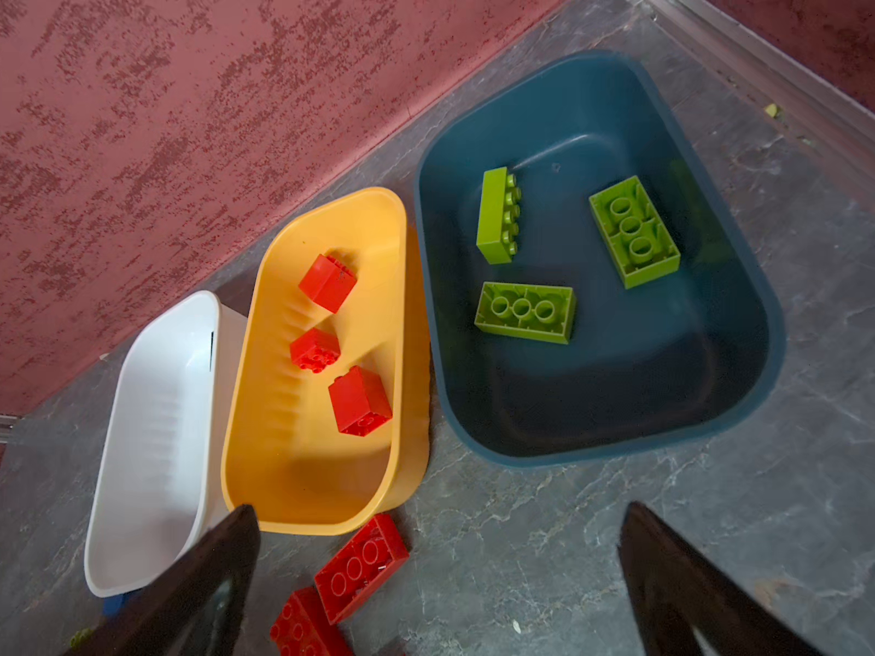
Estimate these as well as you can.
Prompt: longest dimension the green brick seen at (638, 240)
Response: roughly 6.8 cm

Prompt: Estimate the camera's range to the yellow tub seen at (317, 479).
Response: roughly 31.4 cm

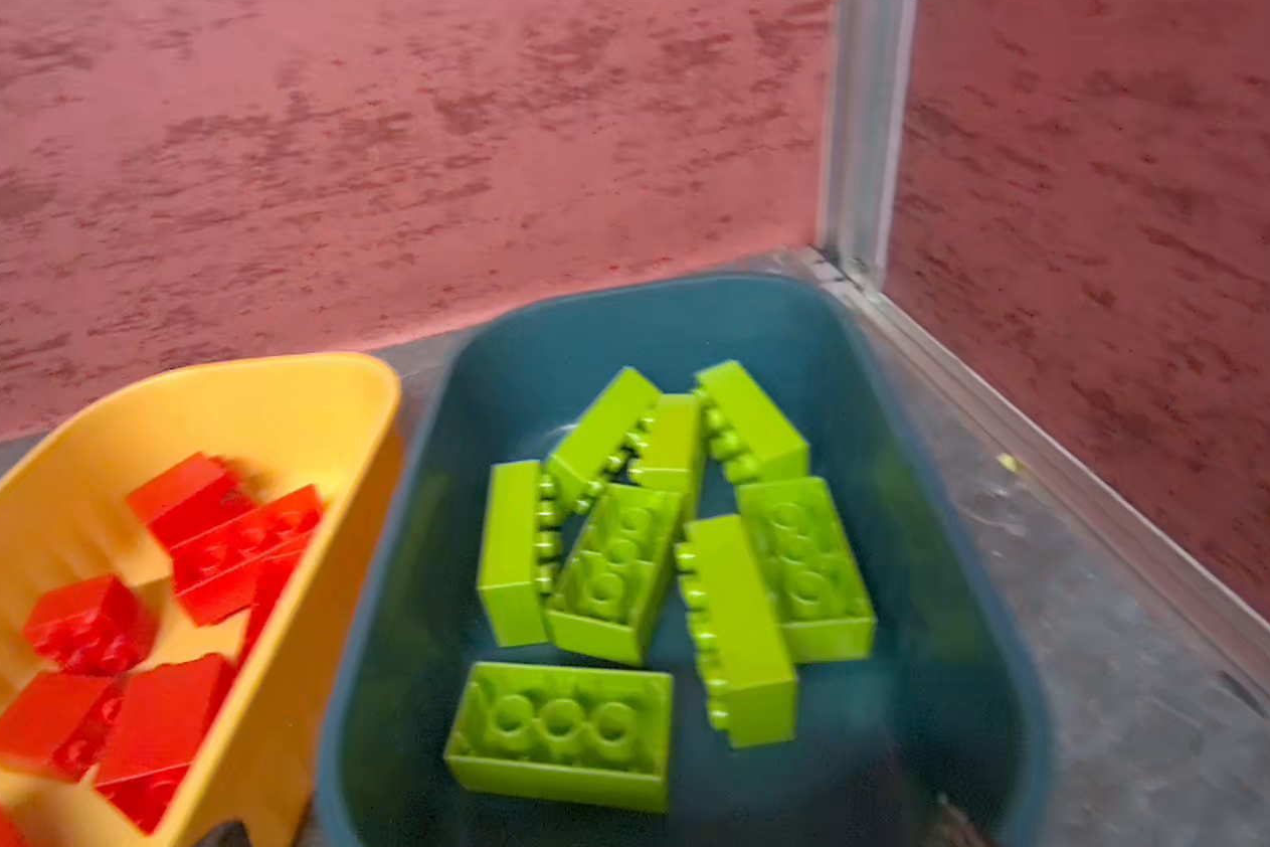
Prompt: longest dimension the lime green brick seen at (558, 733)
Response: roughly 6.6 cm

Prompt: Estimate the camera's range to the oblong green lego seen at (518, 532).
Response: roughly 25.2 cm

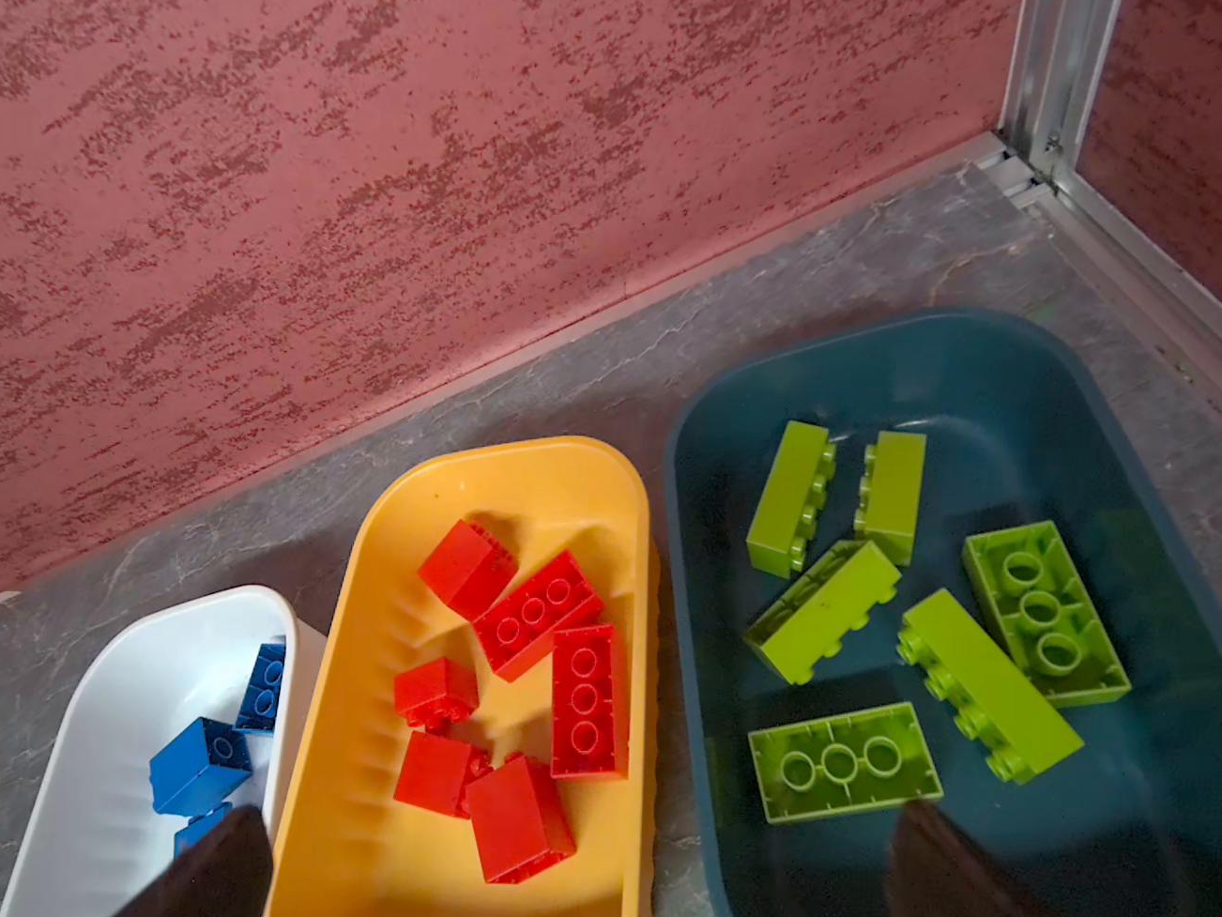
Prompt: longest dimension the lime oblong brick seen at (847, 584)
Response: roughly 6.5 cm

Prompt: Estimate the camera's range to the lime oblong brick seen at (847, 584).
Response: roughly 26.5 cm

